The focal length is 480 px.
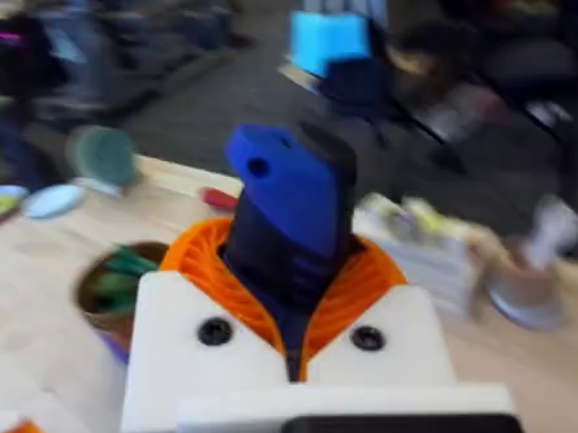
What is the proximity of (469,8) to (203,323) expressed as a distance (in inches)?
126.69

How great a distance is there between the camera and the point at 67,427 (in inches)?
21.38

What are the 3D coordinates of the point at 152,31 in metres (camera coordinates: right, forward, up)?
(-1.327, 4.597, 1.806)

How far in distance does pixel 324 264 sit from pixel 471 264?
46.5 cm

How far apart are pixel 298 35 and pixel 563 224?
1.69 meters

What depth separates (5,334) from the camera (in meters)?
0.69

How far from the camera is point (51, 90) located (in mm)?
4302

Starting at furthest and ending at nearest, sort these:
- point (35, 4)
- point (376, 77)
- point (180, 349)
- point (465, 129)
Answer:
point (35, 4) > point (465, 129) > point (376, 77) > point (180, 349)

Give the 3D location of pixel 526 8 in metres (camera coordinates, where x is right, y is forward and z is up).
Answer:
(1.324, 2.634, 1.164)

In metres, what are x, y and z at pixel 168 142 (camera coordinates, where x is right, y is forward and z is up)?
(-0.895, 3.523, 0.553)

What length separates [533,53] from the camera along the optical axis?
2332mm

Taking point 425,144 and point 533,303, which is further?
point 425,144

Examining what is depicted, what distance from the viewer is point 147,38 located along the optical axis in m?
4.56

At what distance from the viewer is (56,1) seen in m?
4.18

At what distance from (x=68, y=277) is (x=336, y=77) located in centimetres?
167.0

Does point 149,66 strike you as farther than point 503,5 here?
Yes

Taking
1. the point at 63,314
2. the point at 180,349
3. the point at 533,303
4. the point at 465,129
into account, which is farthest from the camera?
the point at 465,129

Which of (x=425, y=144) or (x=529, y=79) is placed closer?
(x=529, y=79)

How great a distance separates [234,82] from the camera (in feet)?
14.42

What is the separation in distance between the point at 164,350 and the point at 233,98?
160.55 inches

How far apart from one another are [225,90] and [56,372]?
390.2cm

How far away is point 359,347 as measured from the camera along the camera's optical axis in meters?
0.13

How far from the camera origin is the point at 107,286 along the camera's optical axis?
616mm
